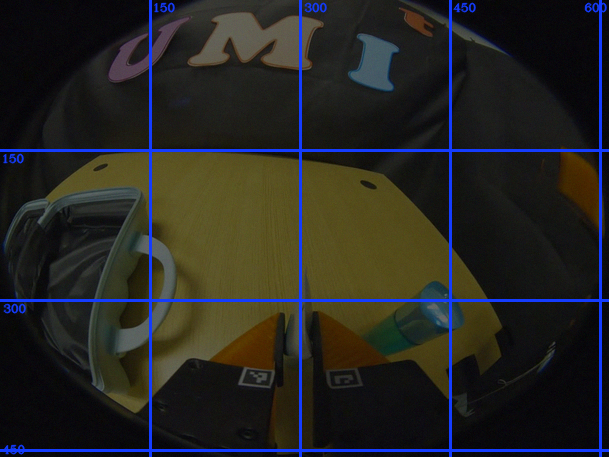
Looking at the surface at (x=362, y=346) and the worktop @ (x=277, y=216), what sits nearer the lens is the surface at (x=362, y=346).
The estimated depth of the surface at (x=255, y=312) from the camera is 20.4 centimeters.
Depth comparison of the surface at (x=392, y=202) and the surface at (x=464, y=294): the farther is the surface at (x=392, y=202).
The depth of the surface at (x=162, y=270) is 20.6 centimeters.
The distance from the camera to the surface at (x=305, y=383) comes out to 14.0 centimeters.
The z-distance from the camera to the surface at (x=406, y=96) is 49.4 centimeters.
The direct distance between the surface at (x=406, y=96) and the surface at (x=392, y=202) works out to 45.2 centimeters.
